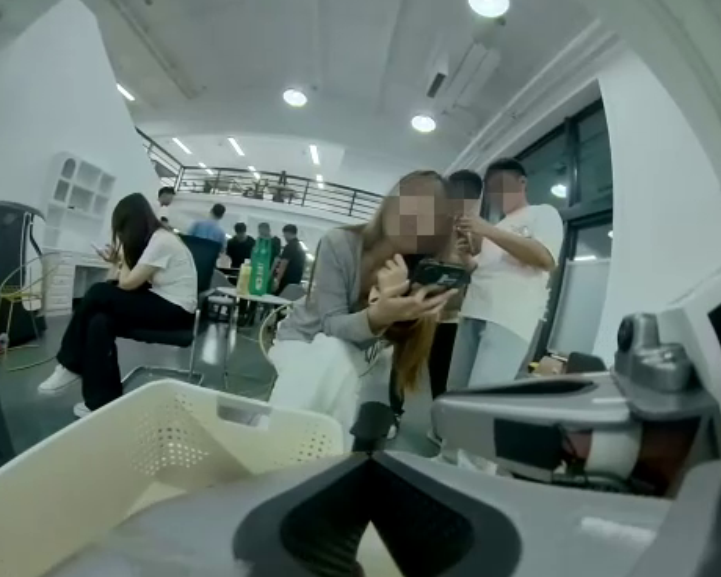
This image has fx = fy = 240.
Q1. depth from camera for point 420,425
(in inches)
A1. 56.2 inches.

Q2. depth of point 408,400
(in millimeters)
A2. 1856 millimeters.

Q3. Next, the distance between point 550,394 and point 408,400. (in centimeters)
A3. 201.3 centimeters.

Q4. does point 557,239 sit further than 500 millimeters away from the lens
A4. Yes.

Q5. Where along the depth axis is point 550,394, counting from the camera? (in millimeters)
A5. 88 millimeters.

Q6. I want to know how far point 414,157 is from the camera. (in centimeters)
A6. 544.9 centimeters.

